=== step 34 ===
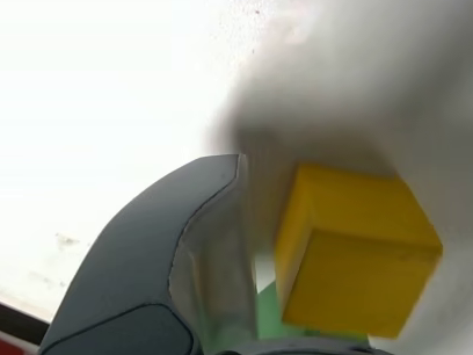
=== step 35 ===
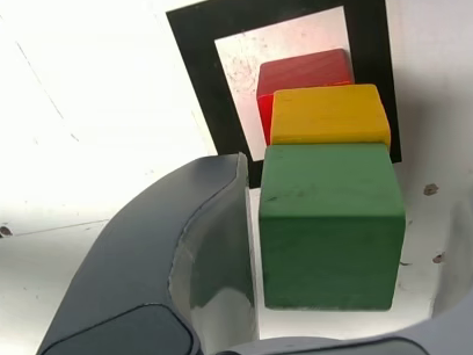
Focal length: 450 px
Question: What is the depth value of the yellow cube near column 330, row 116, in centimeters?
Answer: 16.2

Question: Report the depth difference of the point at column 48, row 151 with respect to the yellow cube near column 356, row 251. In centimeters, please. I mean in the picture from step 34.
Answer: 2.9

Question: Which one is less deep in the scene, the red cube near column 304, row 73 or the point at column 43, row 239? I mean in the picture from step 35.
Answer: red cube near column 304, row 73

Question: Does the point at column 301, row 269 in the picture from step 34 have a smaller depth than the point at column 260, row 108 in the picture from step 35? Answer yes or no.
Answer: Yes

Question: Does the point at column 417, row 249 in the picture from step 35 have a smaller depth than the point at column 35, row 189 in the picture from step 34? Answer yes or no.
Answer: No

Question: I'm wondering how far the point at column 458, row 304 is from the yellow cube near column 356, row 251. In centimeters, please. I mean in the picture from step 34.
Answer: 9.7

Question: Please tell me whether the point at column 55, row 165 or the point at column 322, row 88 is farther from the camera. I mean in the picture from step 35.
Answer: point at column 55, row 165

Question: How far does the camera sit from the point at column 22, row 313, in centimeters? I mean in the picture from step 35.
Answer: 36.2

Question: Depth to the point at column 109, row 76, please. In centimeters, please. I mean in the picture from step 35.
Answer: 23.6

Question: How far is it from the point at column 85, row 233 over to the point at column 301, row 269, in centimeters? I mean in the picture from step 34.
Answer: 8.9

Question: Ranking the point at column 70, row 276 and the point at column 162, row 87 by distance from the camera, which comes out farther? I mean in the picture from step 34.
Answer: point at column 70, row 276

